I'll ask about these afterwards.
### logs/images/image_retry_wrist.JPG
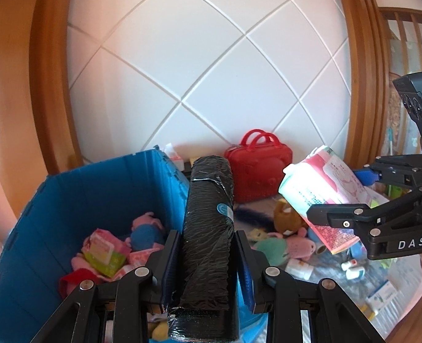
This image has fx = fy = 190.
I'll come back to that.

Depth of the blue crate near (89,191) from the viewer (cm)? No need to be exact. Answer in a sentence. In this image, the depth of the blue crate near (89,191) is roughly 54cm.
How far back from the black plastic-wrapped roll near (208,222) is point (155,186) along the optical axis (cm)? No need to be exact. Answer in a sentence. Subtracting the depth of the black plastic-wrapped roll near (208,222) from that of point (155,186) gives 51cm.
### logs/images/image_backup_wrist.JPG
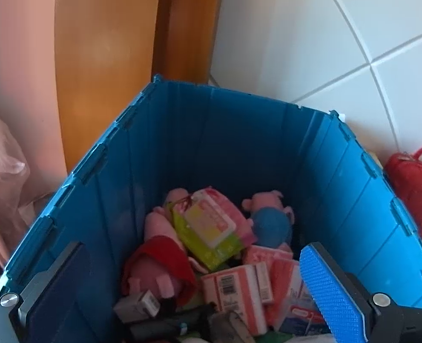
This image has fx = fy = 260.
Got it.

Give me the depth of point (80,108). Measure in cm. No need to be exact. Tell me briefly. Along the camera's viewing axis, point (80,108) is 65cm out.
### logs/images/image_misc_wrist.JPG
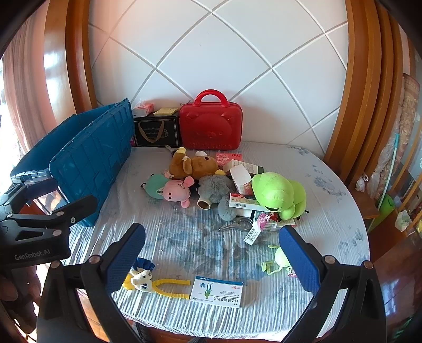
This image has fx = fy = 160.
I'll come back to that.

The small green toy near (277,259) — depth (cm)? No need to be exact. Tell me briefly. The depth of the small green toy near (277,259) is 37cm.
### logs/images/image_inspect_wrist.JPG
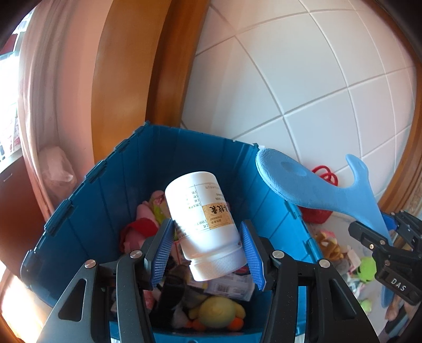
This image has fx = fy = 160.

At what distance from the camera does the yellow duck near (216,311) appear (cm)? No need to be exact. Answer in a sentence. The yellow duck near (216,311) has a depth from the camera of 22cm.
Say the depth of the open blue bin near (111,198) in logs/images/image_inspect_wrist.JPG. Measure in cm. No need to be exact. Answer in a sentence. The open blue bin near (111,198) in logs/images/image_inspect_wrist.JPG has a depth from the camera of 30cm.
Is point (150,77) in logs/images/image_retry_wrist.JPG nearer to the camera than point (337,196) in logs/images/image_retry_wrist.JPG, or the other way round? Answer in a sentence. In the comparison between point (337,196) in logs/images/image_retry_wrist.JPG and point (150,77) in logs/images/image_retry_wrist.JPG, the closer to the camera is point (337,196) in logs/images/image_retry_wrist.JPG.
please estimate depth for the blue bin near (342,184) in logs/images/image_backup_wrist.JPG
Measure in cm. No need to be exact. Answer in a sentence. The camera is separated from the blue bin near (342,184) in logs/images/image_backup_wrist.JPG by 43cm.
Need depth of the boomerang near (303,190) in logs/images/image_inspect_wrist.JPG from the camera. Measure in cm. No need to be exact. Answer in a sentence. Looking through the camera, the boomerang near (303,190) in logs/images/image_inspect_wrist.JPG is about 11cm away.
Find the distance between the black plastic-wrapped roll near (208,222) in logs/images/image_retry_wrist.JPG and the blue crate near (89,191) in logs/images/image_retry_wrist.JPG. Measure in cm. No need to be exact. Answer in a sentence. The segment joining the black plastic-wrapped roll near (208,222) in logs/images/image_retry_wrist.JPG and the blue crate near (89,191) in logs/images/image_retry_wrist.JPG has a length of 59cm.
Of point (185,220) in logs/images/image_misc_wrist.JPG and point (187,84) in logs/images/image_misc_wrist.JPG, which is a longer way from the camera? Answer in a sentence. Of point (185,220) in logs/images/image_misc_wrist.JPG and point (187,84) in logs/images/image_misc_wrist.JPG, the more distant from the viewpoint is point (187,84) in logs/images/image_misc_wrist.JPG.
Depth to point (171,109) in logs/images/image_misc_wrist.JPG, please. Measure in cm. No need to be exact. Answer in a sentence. In camera coordinates, point (171,109) in logs/images/image_misc_wrist.JPG has a depth of 80cm.
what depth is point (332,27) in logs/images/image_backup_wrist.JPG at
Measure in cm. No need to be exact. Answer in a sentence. The distance between the lens and point (332,27) in logs/images/image_backup_wrist.JPG is 56cm.
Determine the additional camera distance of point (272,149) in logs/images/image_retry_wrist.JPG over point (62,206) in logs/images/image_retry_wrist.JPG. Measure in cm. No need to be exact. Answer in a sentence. Relative to the camera, point (272,149) in logs/images/image_retry_wrist.JPG is deeper than point (62,206) in logs/images/image_retry_wrist.JPG by 29cm.
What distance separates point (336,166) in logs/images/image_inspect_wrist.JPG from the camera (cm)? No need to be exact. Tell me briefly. Point (336,166) in logs/images/image_inspect_wrist.JPG lies at roughly 69cm from the camera.
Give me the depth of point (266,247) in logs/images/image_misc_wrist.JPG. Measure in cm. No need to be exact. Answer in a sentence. From the look of it, point (266,247) in logs/images/image_misc_wrist.JPG is 43cm from the camera.
